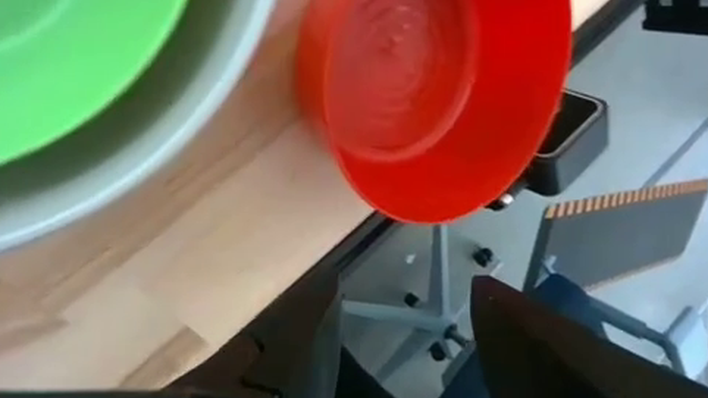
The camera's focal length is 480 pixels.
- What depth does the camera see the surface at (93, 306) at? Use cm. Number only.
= 17.7
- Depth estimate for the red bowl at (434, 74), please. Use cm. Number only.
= 22.4
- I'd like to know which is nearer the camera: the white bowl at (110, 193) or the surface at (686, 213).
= white bowl at (110, 193)
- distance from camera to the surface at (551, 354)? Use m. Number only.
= 0.068
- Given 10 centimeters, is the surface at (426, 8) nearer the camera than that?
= no
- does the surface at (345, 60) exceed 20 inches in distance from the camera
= no
